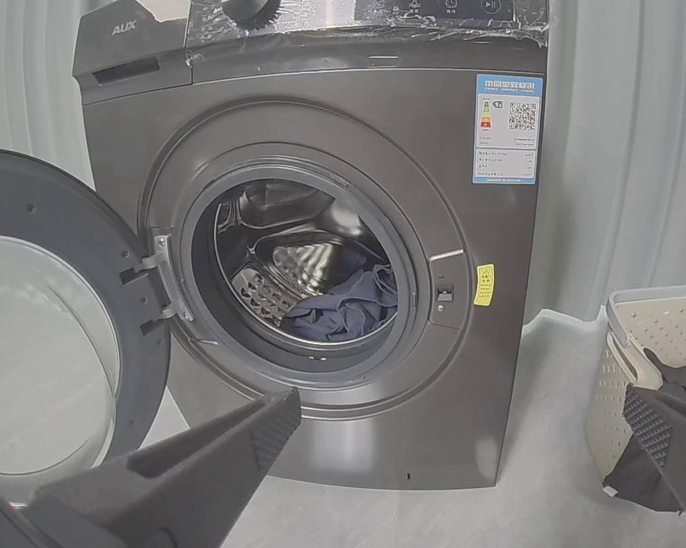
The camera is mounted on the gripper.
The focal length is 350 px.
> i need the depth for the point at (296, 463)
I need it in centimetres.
64.8 cm, roughly.
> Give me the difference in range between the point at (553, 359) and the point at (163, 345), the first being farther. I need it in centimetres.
by 34.9 cm
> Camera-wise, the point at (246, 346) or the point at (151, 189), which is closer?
The closer one is the point at (151, 189).
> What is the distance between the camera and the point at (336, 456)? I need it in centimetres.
Its depth is about 60.3 cm.
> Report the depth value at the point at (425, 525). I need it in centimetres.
Approximately 56.5 cm.
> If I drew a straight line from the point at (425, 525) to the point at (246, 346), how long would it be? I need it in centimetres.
I'd say 45.1 cm.
